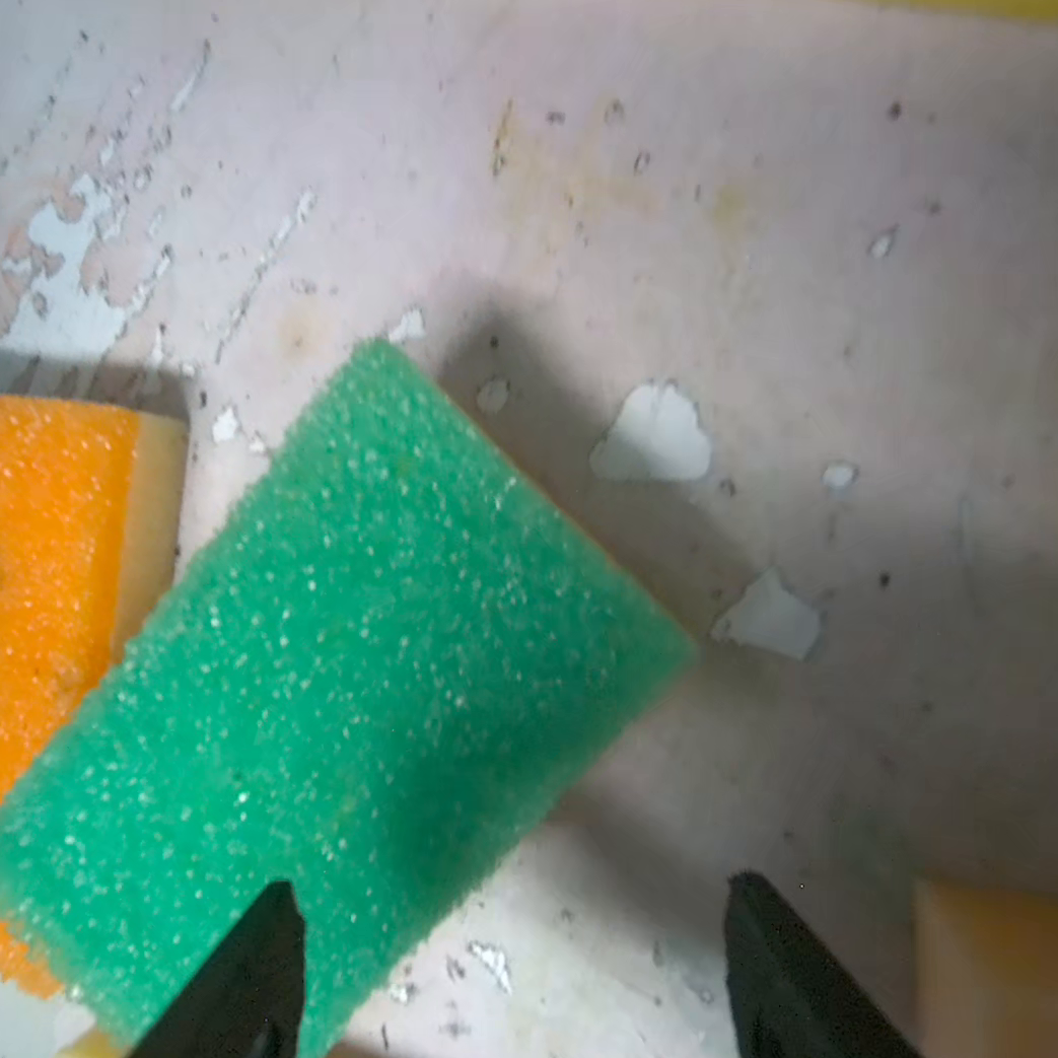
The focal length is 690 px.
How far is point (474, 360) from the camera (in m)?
0.136
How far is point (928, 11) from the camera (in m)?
0.111
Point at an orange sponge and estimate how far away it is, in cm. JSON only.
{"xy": [30, 495], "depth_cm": 14.8}
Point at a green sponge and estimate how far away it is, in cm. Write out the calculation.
Location: (402, 651)
Edge pixels: (75, 989), (538, 489)
Apparent size = sqrt((538 - 75)^2 + (989 - 489)^2) = 681 px
Physical size ≈ 11.0 cm
Depth = focal length * physical size / apparent size = 690 * 11.0 / 681 = 11.1 cm
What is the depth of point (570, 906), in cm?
12.8
